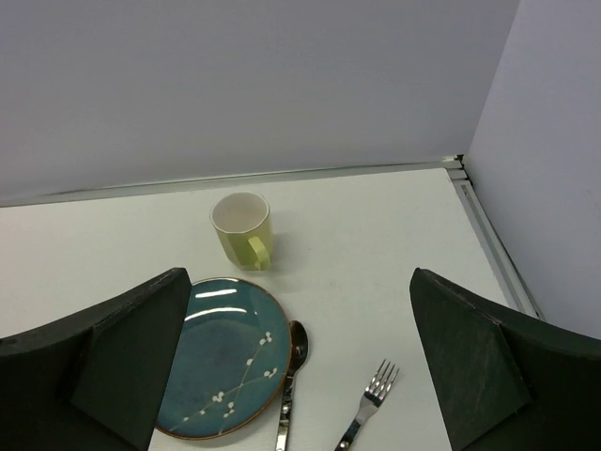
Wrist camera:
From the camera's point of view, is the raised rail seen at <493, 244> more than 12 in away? Yep.
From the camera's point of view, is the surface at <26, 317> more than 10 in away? Yep.
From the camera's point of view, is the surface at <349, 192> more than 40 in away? Nope.
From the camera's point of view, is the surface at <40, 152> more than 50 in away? Nope.
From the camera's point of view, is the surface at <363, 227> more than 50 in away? Nope.
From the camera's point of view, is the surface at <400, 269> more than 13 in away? Yep.
